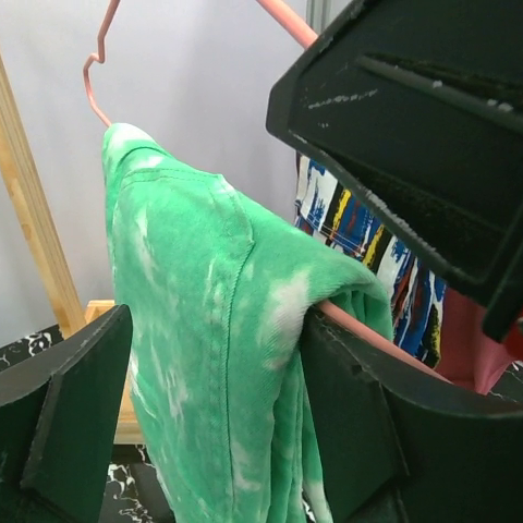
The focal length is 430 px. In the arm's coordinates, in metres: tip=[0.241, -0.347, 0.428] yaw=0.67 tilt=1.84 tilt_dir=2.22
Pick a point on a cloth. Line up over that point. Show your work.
Cloth: pixel (331, 215)
Going straight down, the gripper lands at: (217, 320)
Error right in the image ≈ 0.117 m
Error up in the image ≈ 0.301 m
Image right, in the arm's axes = (cos(yaw), sin(yaw)) = (cos(0.67), sin(0.67)) = (0.784, 0.621)
Image up, in the arm's axes = (-sin(yaw), cos(yaw)) = (-0.621, 0.784)
Move = error right * image right + error up * image up = 0.117 * (0.784, 0.621) + 0.301 * (-0.621, 0.784) = (-0.095, 0.309) m
Target = tip + move = (0.241, -0.347) + (-0.095, 0.309) = (0.146, -0.038) m
Distance to move = sqrt((-0.095)^2 + 0.309^2) = 0.323 m
Already lined up (within 0.02 m)? 0.323 >= 0.02, so no
